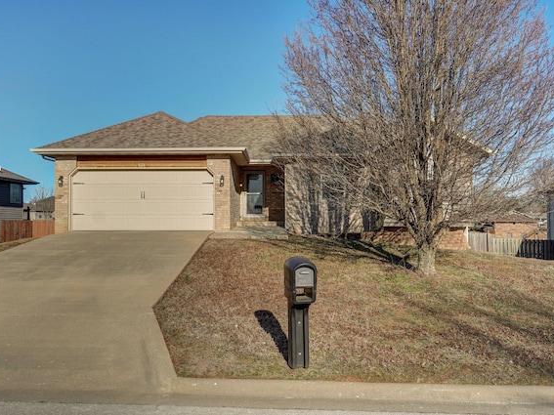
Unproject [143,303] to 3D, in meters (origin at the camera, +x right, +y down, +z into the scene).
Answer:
(-2.16, 1.54, 6.47)

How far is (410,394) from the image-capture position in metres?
4.06

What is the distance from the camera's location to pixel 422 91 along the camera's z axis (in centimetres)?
748

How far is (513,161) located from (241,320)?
5486 millimetres

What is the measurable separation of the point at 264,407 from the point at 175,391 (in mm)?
983

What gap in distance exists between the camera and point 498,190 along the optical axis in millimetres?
7423

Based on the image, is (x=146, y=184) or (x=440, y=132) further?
(x=146, y=184)

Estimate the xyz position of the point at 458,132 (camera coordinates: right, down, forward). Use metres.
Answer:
(3.28, -1.36, 7.38)

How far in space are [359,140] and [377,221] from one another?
5777 mm

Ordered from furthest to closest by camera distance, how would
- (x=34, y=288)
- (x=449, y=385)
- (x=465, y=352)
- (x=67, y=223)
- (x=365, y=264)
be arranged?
(x=67, y=223)
(x=365, y=264)
(x=34, y=288)
(x=465, y=352)
(x=449, y=385)

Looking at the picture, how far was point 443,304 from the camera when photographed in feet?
22.3

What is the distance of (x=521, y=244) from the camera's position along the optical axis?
61.0 ft

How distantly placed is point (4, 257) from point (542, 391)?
1033cm

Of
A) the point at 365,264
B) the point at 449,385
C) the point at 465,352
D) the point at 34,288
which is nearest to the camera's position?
the point at 449,385

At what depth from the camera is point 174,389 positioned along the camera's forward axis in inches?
165

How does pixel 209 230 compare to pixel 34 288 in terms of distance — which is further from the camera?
pixel 209 230

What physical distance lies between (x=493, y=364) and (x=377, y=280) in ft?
11.1

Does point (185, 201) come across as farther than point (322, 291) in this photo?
Yes

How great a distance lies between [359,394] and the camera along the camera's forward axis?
4.07 meters

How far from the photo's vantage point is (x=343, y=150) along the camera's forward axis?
821 centimetres

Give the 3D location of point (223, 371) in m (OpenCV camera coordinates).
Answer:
(-0.59, 1.81, 4.46)

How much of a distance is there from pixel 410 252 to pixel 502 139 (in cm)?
419

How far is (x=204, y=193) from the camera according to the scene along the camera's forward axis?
42.0 feet
